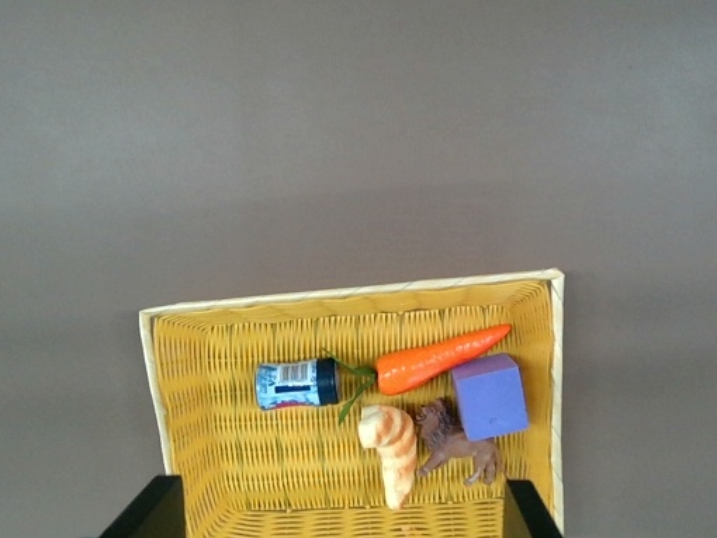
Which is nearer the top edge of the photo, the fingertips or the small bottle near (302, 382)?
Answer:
The small bottle near (302, 382)
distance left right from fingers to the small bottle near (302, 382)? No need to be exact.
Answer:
Left: 65 millimetres
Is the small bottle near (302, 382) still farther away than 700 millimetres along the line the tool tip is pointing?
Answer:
No
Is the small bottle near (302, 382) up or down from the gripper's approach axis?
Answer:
Down
